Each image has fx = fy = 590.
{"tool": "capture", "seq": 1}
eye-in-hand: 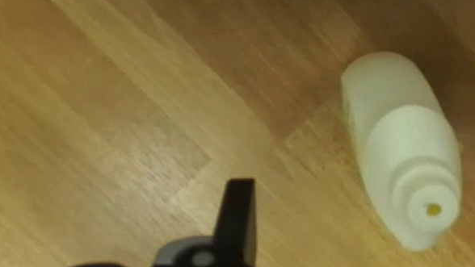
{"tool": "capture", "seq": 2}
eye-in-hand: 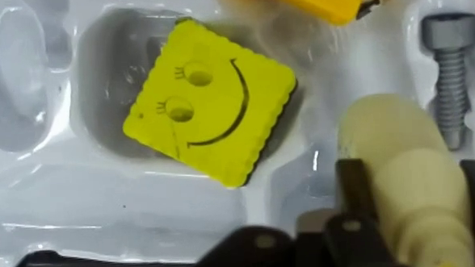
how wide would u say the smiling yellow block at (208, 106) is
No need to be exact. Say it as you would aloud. Five centimetres.
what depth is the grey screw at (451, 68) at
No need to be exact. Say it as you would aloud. Twenty-two centimetres.
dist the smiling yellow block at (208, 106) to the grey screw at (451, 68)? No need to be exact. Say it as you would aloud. Nine centimetres.
